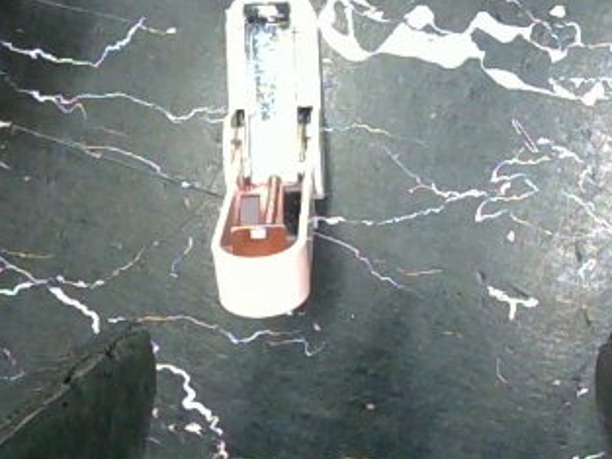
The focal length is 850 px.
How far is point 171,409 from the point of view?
0.864 ft

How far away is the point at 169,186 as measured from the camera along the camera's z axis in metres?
0.265

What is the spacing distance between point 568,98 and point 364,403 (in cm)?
11.4

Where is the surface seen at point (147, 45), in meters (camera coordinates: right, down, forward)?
(-0.048, -0.057, 0.267)

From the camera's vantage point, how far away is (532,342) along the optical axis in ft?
0.843

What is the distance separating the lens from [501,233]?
258mm

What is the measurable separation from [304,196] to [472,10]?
89mm

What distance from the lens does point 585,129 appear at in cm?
25.8

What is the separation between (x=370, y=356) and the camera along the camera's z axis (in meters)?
0.260

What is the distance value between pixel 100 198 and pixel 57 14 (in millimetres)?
58

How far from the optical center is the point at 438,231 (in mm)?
260

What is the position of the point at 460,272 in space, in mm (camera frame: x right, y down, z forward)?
(48, 13, 259)

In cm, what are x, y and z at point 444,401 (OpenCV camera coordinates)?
(4.3, 5.3, 25.8)

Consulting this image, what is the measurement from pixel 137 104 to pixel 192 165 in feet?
0.083

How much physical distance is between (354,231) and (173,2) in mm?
90

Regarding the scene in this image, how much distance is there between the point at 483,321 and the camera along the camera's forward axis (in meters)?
0.258

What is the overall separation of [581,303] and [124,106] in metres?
0.154

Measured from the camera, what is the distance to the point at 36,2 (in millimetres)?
269
